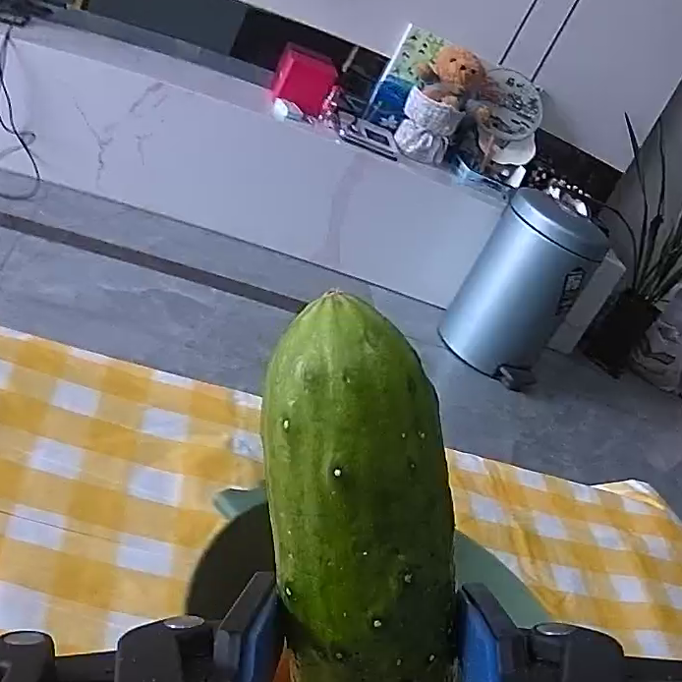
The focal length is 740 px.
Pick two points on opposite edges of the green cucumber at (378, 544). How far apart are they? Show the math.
Actual span ~ 3.3 cm
Opposite edges: (274, 557), (455, 535)
Span in the image = sqrt((455 - 274)**2 + (557 - 535)**2) = 182 px
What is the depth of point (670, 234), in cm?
191.4
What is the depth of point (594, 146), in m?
1.899
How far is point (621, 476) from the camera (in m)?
1.640
